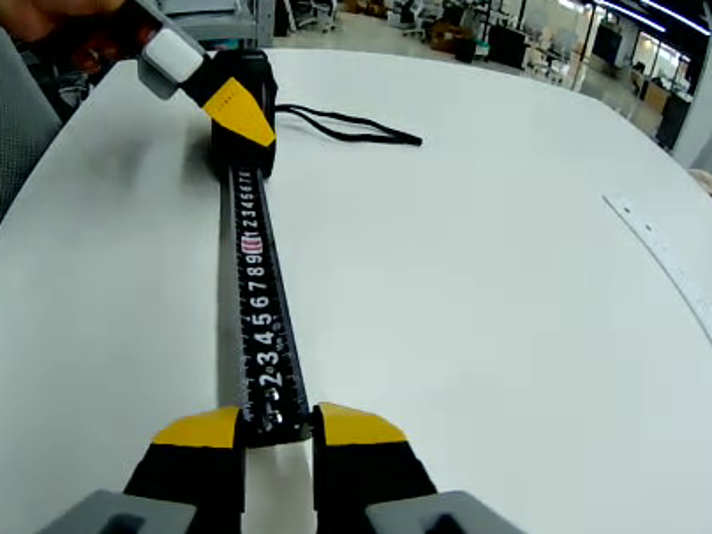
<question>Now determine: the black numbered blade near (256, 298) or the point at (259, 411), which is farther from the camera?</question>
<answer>The black numbered blade near (256, 298).</answer>
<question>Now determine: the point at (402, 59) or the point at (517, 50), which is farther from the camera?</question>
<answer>The point at (517, 50).</answer>
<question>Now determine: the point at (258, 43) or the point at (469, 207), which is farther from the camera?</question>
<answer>The point at (258, 43).</answer>
